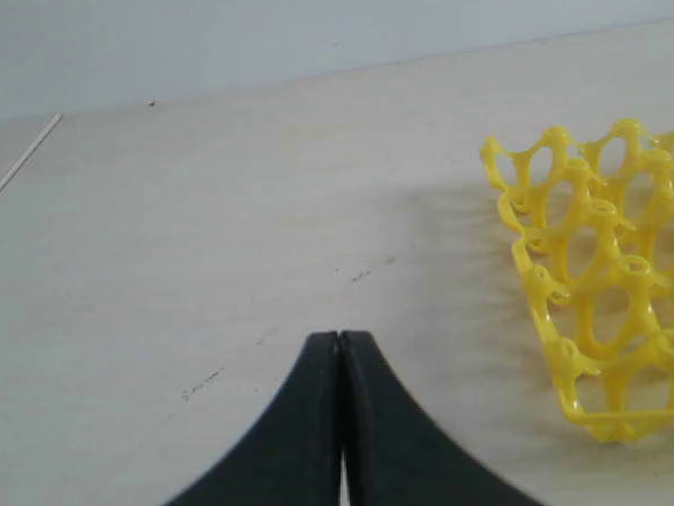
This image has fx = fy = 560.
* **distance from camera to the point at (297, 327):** 34.7cm
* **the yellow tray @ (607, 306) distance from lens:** 33.0cm
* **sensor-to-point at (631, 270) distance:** 27.5cm
